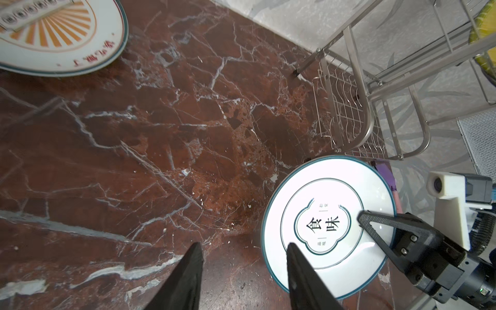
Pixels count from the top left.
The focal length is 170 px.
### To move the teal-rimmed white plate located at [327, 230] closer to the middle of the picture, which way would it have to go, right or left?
left

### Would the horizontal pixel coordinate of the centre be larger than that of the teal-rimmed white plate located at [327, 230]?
no

